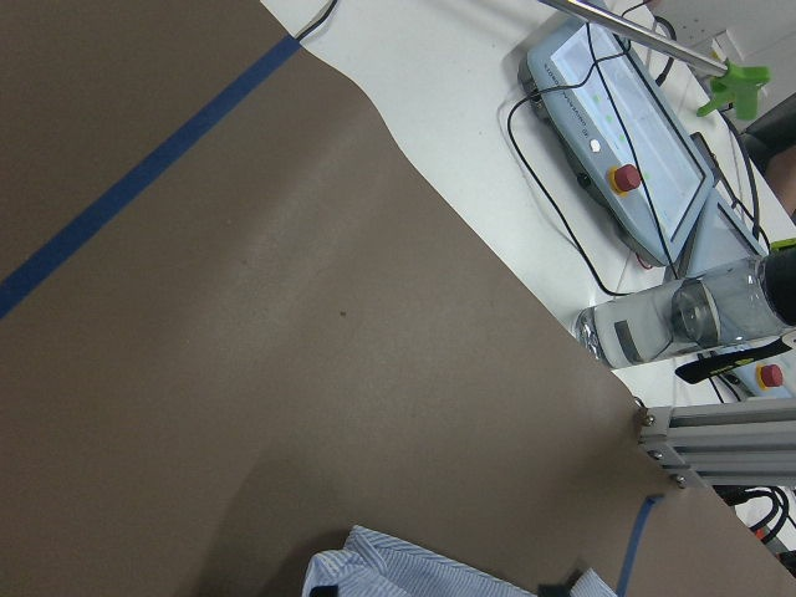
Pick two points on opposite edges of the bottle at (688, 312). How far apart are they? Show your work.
Actual size ~ 6.3 cm
Opposite edges: (682, 280), (697, 351)
Size in pixels = sqrt((697 - 682)**2 + (351 - 280)**2) = 73 px
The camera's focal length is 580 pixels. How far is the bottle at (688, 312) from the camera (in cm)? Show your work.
Depth = focal length * actual size / size in pixels = 580 * 6.3 / 73 = 50.1 cm
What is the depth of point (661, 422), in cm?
43.1
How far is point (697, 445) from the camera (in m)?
0.412
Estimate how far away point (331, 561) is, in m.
0.250
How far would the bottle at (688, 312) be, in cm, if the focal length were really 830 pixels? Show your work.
Depth = focal length * actual size / size in pixels = 830 * 6.3 / 73 = 71.6 cm
